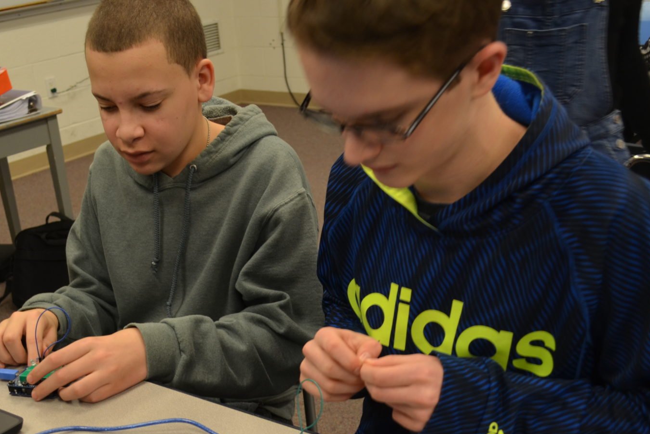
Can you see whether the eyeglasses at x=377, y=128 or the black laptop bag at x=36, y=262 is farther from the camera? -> It would be the black laptop bag.
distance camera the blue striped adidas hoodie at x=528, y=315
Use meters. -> The blue striped adidas hoodie at x=528, y=315 sits about 1.281 meters away.
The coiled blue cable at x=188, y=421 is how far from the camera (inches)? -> It's 54.7 inches away.
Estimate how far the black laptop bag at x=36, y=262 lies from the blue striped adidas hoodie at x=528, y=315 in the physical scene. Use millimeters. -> The distance is about 2027 millimeters.
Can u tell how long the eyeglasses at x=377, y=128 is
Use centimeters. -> I'd put the eyeglasses at x=377, y=128 at 17.8 centimeters.
